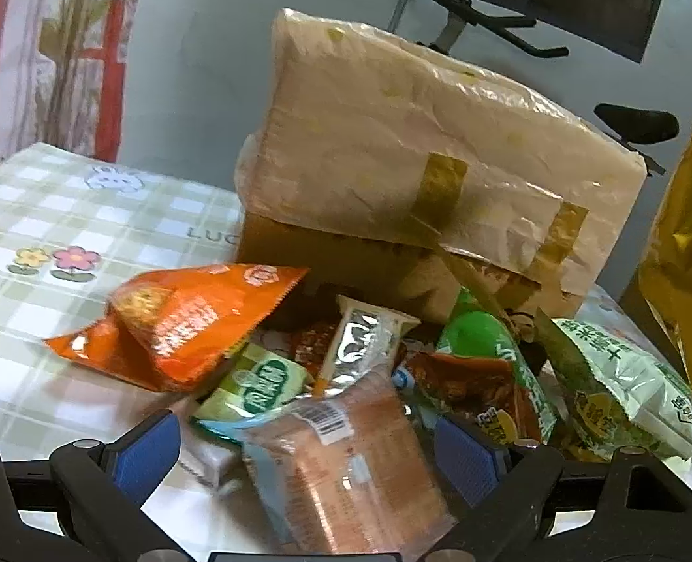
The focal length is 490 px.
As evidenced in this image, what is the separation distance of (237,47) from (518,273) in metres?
1.231

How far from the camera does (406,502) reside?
0.224m

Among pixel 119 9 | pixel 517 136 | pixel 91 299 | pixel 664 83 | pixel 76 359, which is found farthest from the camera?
pixel 664 83

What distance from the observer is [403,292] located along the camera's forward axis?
367mm

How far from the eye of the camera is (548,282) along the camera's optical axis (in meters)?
0.374

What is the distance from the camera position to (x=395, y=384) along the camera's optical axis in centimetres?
25.7

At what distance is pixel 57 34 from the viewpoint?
1.778 ft

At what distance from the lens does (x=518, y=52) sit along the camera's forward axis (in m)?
1.465

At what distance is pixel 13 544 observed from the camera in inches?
2.01

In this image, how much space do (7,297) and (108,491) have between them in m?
0.313

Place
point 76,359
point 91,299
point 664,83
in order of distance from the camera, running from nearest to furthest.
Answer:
point 76,359
point 91,299
point 664,83

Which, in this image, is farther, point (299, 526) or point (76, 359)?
point (76, 359)

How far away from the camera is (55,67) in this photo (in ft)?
1.882

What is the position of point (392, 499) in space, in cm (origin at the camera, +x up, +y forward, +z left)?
(-10.6, 22.2, -2.4)

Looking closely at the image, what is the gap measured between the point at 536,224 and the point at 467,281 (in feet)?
0.265

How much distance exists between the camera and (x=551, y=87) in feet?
4.671

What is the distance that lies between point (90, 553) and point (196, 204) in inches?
20.01

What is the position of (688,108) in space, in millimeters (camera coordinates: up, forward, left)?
(527, 1133, -1037)

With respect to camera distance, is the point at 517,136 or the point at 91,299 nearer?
the point at 517,136

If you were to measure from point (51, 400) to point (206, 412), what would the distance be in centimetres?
10.1

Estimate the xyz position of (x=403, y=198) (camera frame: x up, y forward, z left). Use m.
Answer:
(0.055, 0.325, -0.039)

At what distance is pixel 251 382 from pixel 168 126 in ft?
3.926
